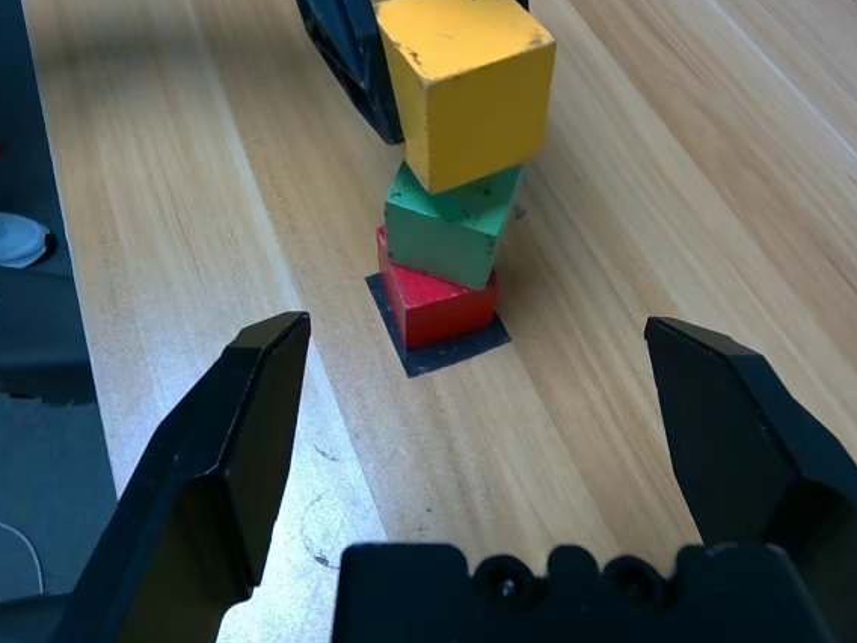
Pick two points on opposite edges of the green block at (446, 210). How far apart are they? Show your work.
Real span ≈ 4.0 cm
Opposite edges: (390, 193), (503, 229)
Span in pixels = √((503 − 390)² + (229 − 193)²) = 119 px
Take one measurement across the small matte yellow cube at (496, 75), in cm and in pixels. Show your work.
Real span ≈ 4.6 cm
Opposite edges: (396, 97), (553, 64)
Span in pixels = √((553 − 396)² + (97 − 64)²) = 160 px
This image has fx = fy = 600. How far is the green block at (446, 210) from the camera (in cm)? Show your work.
Distance from the camera = focal length × real span / span in pixels = 600 × 4.0 / 119 = 20.2 cm
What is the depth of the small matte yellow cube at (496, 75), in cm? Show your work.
Distance from the camera = focal length × real span / span in pixels = 600 × 4.6 / 160 = 17.2 cm
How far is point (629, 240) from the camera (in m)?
0.293
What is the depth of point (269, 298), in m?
0.274
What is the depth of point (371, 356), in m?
0.263
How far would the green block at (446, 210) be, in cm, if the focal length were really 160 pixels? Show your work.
Distance from the camera = focal length × real span / span in pixels = 160 × 4.0 / 119 = 5.4 cm
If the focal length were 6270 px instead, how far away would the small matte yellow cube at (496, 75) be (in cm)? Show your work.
Distance from the camera = focal length × real span / span in pixels = 6270 × 4.6 / 160 = 180.3 cm
